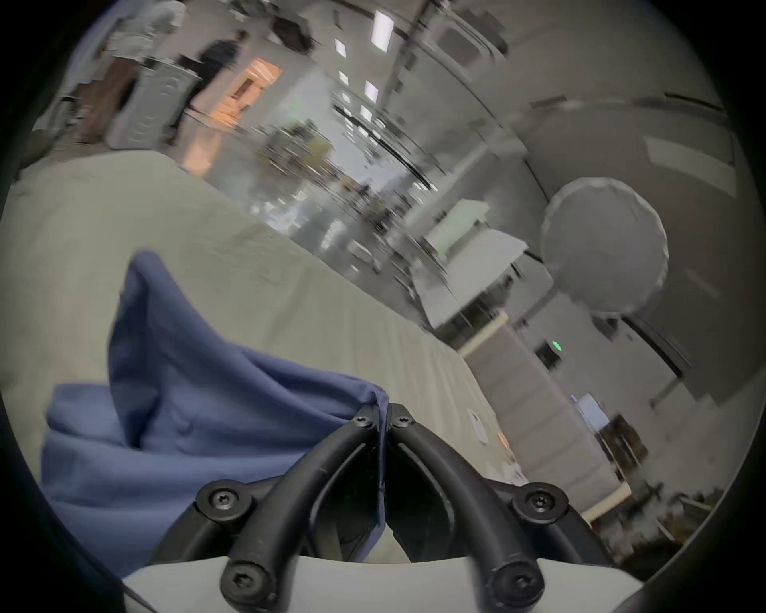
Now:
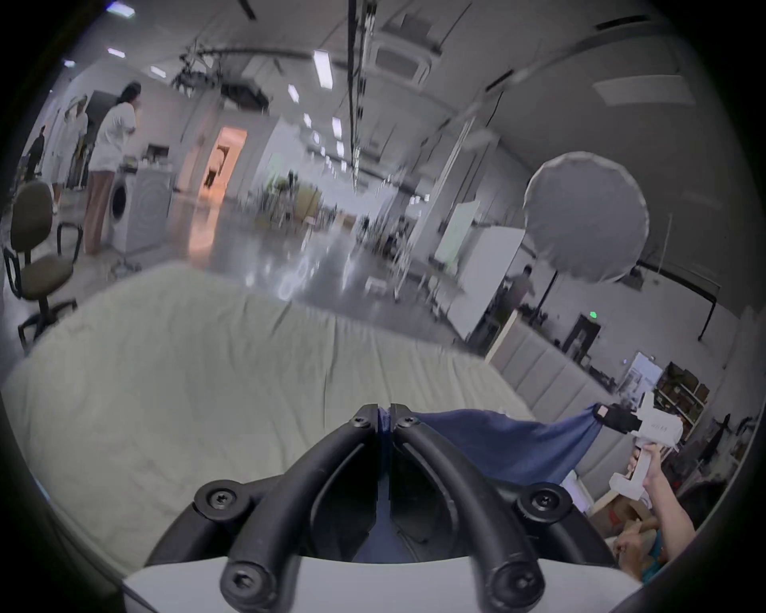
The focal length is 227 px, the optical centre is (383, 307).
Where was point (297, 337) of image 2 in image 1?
[258, 260]
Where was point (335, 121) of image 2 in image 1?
[370, 87]
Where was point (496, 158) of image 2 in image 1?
[515, 170]
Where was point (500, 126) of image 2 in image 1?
[530, 143]
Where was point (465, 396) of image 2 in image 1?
[439, 386]
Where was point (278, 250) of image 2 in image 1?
[272, 189]
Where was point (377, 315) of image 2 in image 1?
[354, 278]
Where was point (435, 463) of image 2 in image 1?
on the gripper
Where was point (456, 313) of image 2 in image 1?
[430, 301]
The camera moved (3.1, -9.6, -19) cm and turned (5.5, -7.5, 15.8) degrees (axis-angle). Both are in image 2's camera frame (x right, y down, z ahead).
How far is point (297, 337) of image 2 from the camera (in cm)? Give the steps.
Match in image 1: (258, 260)
Lens distortion: too large to triangulate
Estimated depth: about 80.6 cm
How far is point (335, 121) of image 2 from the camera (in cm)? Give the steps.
Match in image 1: (370, 87)
Lens distortion: too large to triangulate
Estimated depth: about 554.6 cm
